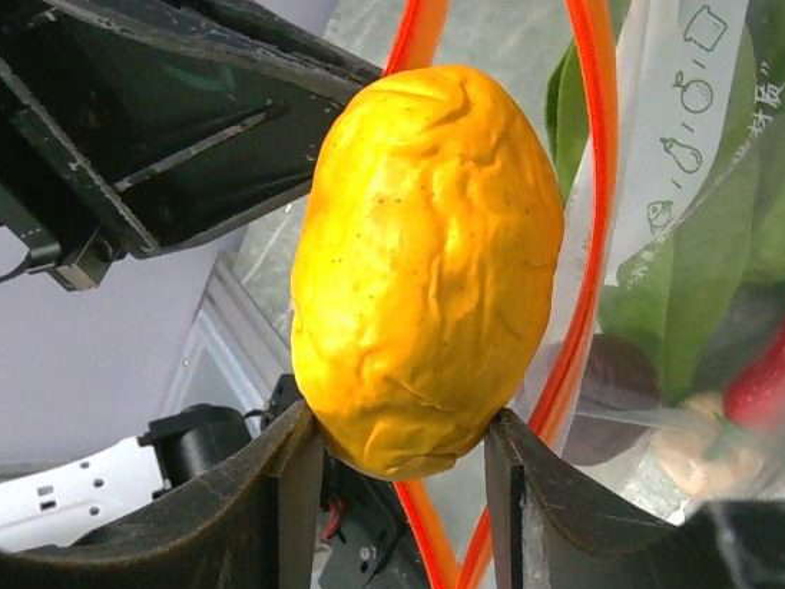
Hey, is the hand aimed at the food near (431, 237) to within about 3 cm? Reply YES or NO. NO
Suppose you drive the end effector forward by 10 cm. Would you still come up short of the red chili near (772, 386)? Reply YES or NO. NO
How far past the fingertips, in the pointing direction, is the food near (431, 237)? Approximately 0.7 cm.
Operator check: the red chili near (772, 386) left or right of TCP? For the red chili near (772, 386), it's right.
